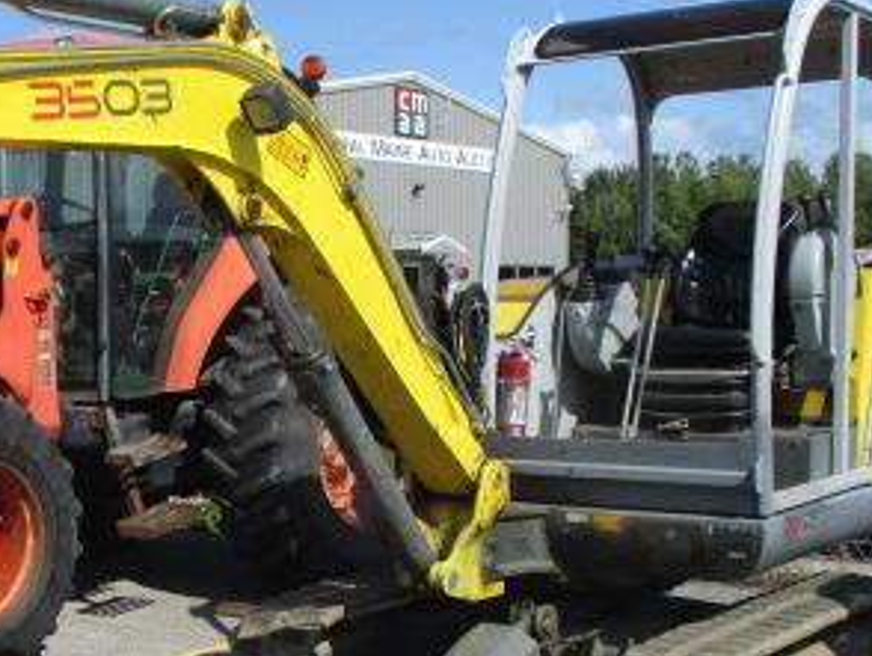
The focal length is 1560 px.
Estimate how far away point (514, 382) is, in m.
6.53
